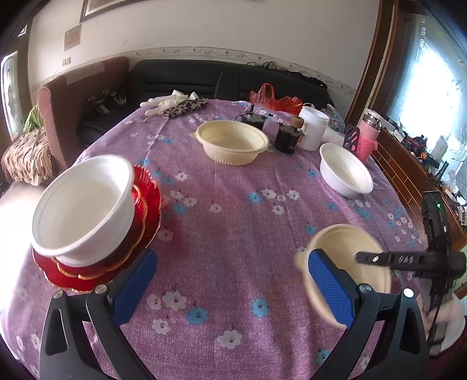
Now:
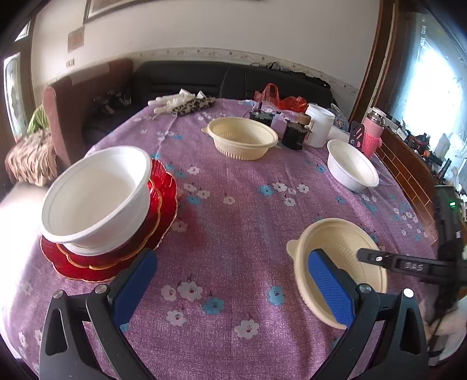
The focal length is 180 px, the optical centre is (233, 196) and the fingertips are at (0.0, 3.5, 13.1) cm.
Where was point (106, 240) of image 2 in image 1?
[93, 251]
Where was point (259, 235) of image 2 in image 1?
[244, 246]
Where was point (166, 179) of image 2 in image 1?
[151, 187]
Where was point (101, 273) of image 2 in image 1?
[89, 282]
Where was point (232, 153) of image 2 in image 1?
[221, 159]
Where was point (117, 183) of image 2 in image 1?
[103, 192]
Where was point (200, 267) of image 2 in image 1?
[184, 277]
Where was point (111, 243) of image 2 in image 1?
[97, 254]
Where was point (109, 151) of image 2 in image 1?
[96, 160]
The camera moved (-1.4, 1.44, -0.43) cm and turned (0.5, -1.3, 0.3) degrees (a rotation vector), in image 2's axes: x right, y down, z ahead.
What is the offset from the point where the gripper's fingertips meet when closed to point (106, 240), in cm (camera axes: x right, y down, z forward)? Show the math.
In image 1: (93, 251)
Lens distortion: too large to triangulate
Estimated depth ≈ 12.7 cm
Right of the camera ≈ -11.2 cm
Down from the camera ≈ 3.9 cm
From the fingertips = (right, down, depth) - fingertips = (-11.2, 3.9, 12.7) - (0.0, 3.5, 13.1) = (-11.2, 0.4, -0.4) cm
Between the fingers? no
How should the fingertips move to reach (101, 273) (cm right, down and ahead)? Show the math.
In image 1: (89, 282)
Lens distortion: too large to triangulate
Estimated depth ≈ 12.8 cm
Right of the camera ≈ -12.9 cm
Down from the camera ≈ 7.5 cm
From the fingertips = (right, down, depth) - fingertips = (-12.9, 7.5, 12.8) - (0.0, 3.5, 13.1) = (-12.9, 4.0, -0.3) cm
Between the fingers? no
